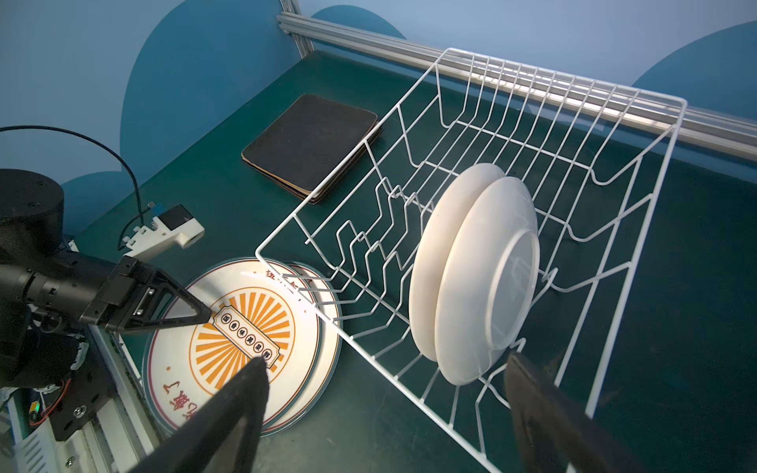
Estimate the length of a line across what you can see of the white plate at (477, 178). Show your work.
True size ≈ 16.0 cm
Edge pixels: (413, 339), (478, 164)
Apparent size = sqrt((478 - 413)^2 + (339 - 164)^2) = 187 px
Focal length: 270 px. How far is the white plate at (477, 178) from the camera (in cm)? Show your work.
Distance = focal length * true size / apparent size = 270 * 16.0 / 187 = 23.1 cm
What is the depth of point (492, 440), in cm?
28.1
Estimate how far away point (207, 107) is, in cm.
67.3
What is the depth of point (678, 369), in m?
0.29
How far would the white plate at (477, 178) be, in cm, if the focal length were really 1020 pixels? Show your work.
Distance = focal length * true size / apparent size = 1020 * 16.0 / 187 = 87.3 cm
